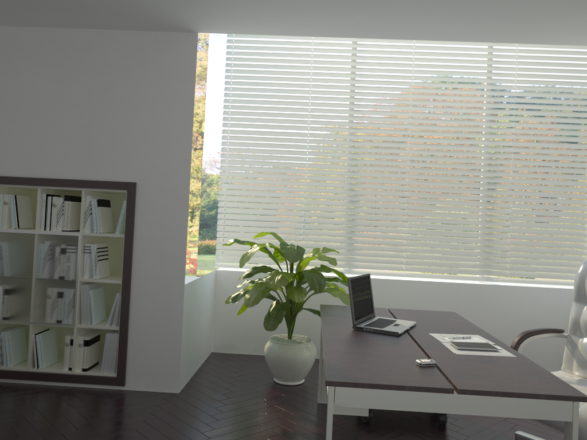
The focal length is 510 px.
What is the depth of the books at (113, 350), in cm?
386.6
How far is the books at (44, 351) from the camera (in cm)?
388.3
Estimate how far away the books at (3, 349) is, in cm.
389.8
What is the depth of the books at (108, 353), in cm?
387.1
